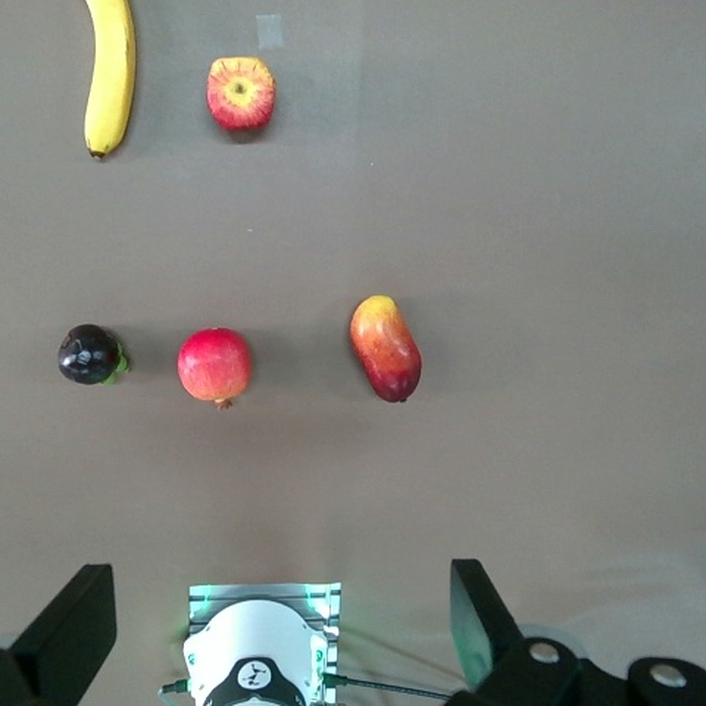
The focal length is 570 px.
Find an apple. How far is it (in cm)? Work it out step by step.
Position in the image: (241, 96)
Endpoints: (241, 56), (241, 128)
Apparent span = 128 - 56 = 72 px
True span ≈ 6.2 cm
Depth = focal length · true span / apparent span = 570 · 6.2 / 72 = 49.1 cm
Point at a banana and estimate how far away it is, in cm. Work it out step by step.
Position in the image: (113, 75)
Endpoints: (92, 79), (135, 79)
Apparent span = 135 - 92 = 43 px
True span ≈ 3.8 cm
Depth = focal length · true span / apparent span = 570 · 3.8 / 43 = 50.4 cm
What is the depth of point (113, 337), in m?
0.604
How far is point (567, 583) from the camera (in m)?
0.782
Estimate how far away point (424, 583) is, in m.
0.758
